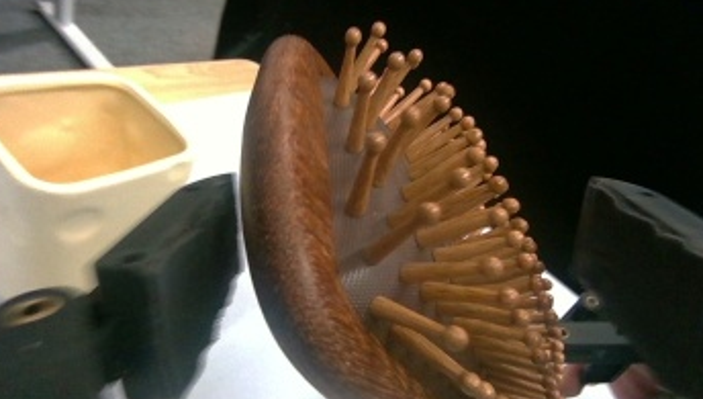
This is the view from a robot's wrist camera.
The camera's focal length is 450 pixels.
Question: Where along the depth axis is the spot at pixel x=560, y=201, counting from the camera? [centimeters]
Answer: 108.6

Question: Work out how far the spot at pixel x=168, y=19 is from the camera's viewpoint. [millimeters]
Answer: 1920

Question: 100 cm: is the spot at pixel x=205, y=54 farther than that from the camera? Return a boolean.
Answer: True

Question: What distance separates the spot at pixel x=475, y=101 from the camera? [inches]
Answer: 46.2

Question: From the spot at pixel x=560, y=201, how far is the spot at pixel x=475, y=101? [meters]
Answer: 0.341

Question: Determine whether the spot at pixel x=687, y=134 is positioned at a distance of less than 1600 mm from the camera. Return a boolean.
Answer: True

